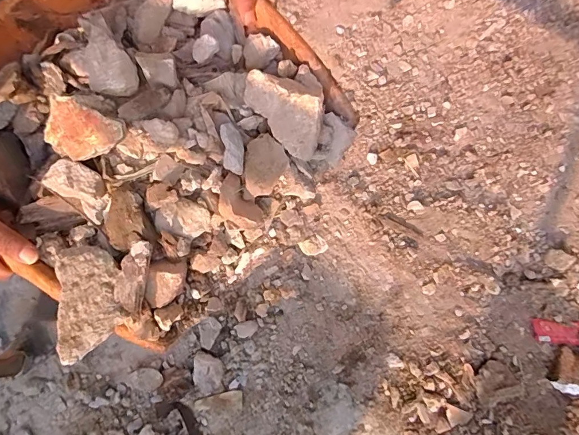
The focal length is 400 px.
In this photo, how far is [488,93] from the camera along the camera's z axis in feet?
4.000

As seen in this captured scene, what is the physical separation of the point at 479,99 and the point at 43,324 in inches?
53.62

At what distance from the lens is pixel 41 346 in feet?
3.186

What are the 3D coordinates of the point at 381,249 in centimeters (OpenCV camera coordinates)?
(25.1, 8.8, 109.9)

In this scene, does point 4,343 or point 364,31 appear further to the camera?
point 364,31

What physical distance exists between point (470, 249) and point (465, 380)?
1.102 ft

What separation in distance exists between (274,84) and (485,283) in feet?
3.029

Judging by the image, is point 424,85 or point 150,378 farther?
point 424,85

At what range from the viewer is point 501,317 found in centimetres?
108.6

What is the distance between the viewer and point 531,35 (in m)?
1.257

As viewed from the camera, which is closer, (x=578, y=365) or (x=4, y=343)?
(x=4, y=343)

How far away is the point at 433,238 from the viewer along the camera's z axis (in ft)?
3.572

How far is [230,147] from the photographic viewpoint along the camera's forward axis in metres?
0.413

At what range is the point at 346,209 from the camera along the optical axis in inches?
44.29

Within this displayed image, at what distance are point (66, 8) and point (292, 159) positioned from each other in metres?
0.352

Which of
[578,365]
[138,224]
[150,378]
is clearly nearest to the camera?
[138,224]

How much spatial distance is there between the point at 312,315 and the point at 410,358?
0.859 feet

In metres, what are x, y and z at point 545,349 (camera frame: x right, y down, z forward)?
(0.673, 0.349, 1.079)

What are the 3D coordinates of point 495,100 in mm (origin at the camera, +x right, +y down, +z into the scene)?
(613, -349, 1216)

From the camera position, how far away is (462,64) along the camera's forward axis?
1.238 m

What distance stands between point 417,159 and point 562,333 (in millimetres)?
598

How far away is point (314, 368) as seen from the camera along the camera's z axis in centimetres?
101.9

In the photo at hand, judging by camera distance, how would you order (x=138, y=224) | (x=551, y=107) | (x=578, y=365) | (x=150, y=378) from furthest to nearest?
(x=551, y=107), (x=578, y=365), (x=150, y=378), (x=138, y=224)
